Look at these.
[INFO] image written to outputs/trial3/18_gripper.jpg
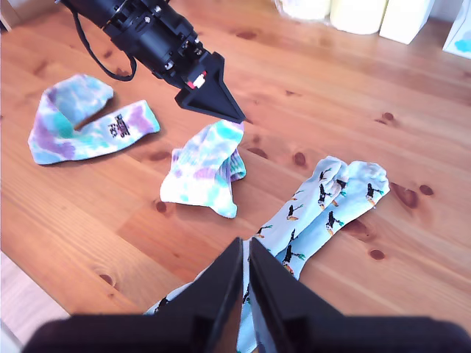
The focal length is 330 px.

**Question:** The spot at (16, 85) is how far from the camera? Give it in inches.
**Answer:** 22.7

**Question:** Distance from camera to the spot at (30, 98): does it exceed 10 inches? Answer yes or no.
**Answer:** Yes

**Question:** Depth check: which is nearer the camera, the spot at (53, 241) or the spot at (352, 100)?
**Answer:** spot at (53, 241)

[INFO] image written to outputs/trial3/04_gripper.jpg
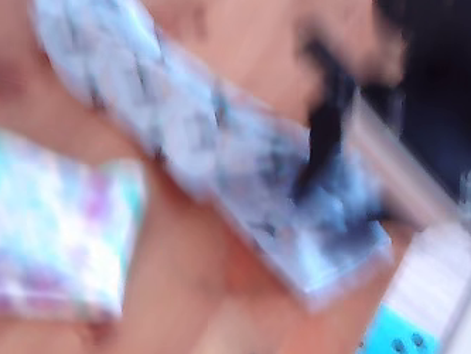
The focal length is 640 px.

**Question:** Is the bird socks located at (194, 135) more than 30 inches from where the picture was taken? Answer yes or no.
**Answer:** No

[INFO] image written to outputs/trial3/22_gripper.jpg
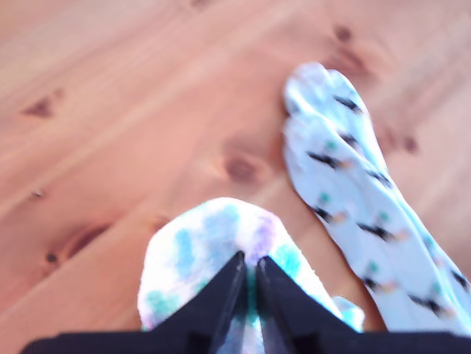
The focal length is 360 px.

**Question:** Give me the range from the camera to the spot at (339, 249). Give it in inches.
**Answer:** 10.7

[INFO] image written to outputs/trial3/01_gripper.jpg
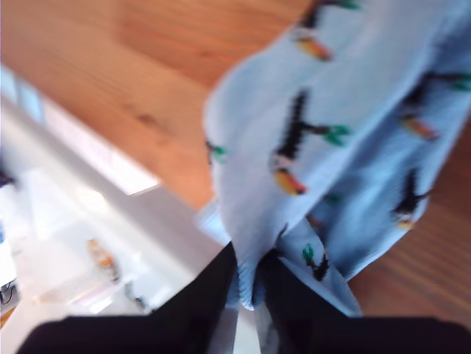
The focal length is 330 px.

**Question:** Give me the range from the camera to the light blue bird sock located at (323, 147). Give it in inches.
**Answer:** 3.6

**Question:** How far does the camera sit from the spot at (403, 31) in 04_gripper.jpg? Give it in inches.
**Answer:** 10.5

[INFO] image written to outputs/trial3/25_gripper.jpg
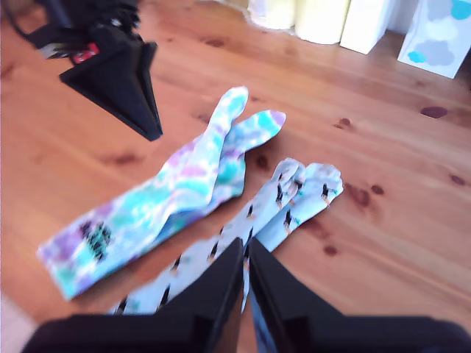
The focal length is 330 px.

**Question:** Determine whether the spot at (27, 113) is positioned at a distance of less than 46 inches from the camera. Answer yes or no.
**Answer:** Yes

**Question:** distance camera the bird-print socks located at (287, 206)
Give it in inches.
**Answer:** 14.8

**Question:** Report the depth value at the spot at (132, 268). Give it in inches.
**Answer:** 14.0

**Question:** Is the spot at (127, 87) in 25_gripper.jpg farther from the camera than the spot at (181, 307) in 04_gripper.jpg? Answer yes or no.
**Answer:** No

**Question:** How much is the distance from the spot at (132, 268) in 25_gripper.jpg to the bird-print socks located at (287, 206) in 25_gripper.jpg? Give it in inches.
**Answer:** 7.1

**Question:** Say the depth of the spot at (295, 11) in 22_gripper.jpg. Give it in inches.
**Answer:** 11.7

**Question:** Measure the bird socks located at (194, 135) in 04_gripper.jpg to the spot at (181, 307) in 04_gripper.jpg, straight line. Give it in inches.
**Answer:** 4.3

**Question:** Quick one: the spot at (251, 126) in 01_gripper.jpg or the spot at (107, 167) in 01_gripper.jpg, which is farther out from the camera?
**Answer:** spot at (107, 167) in 01_gripper.jpg

